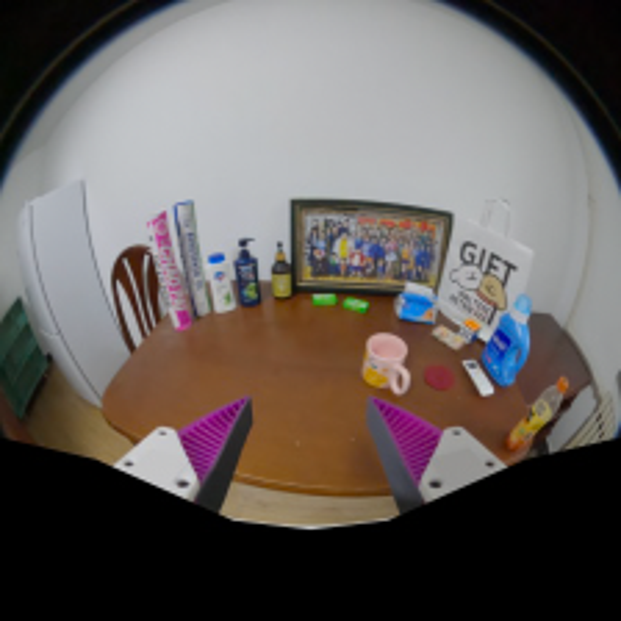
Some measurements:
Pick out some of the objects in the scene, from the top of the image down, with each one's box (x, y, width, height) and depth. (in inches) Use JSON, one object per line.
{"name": "white gift bag", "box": [438, 200, 97, 141], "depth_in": 24.4}
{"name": "framed group photo", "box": [291, 200, 161, 94], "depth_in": 34.1}
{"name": "dark blue pump bottle", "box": [233, 238, 28, 70], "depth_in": 30.5}
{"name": "brown glass bottle", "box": [272, 241, 19, 58], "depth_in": 32.6}
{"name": "white lotion bottle", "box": [205, 252, 31, 61], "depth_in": 28.7}
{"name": "blue tissue pack", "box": [394, 283, 44, 41], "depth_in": 30.3}
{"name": "blue detergent bottle", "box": [482, 294, 50, 91], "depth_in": 18.9}
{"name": "small green box", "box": [344, 297, 25, 16], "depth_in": 32.7}
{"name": "pink mug", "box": [363, 333, 47, 63], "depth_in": 19.6}
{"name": "white remote control", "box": [463, 360, 30, 36], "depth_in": 19.1}
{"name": "red round coaster", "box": [424, 366, 31, 25], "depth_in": 21.9}

